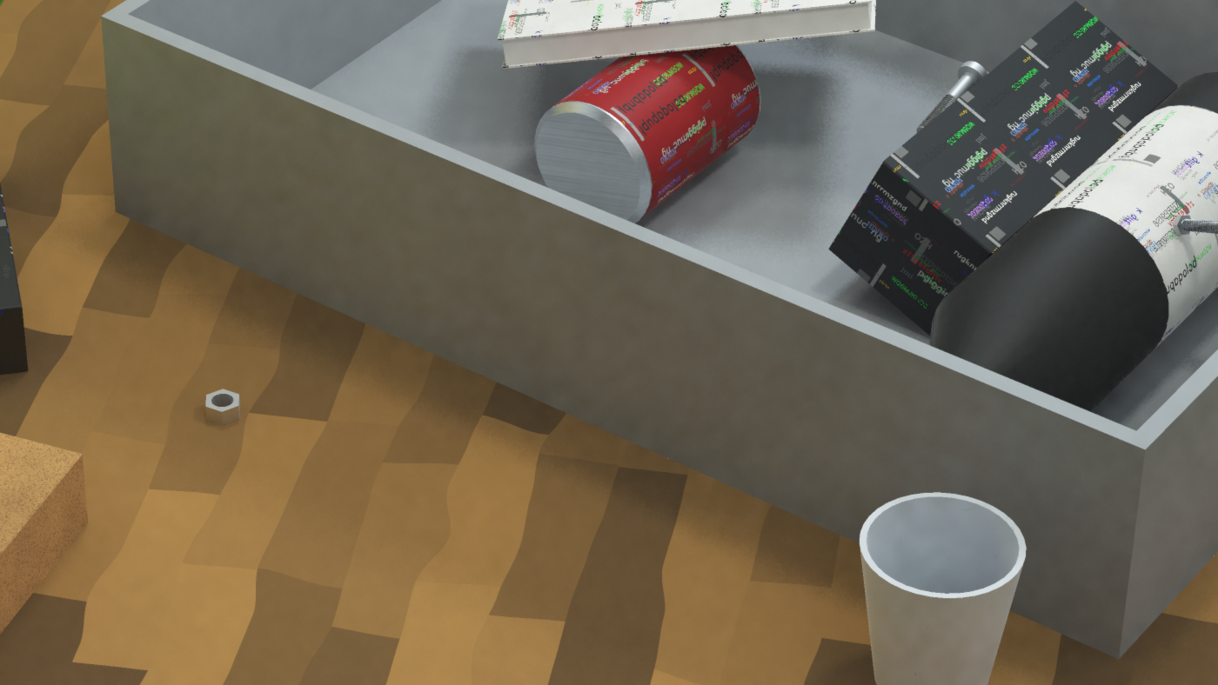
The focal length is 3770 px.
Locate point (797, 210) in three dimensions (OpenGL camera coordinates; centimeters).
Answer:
(9.9, 6.9, -198.3)

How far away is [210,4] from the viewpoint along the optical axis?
77.35 inches

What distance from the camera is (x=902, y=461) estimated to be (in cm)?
172.2

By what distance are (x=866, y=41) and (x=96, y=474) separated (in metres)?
0.557

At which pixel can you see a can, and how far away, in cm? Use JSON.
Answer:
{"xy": [646, 127], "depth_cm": 192.8}

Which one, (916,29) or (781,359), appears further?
(916,29)

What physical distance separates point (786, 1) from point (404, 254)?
10.01 inches

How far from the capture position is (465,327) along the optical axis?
1.857m

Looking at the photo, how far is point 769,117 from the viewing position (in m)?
2.056

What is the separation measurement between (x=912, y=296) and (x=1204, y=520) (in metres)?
0.223

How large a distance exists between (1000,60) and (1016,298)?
0.342 m

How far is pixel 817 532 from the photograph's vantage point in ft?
5.814

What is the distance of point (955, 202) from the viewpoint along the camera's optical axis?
1.853 metres

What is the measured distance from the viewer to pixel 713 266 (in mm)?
1737

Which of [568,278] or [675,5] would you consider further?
[675,5]

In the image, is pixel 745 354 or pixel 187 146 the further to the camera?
pixel 187 146

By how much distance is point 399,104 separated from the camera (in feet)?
6.760

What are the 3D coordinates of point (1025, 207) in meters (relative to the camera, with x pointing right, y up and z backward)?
(0.206, 0.067, -1.869)
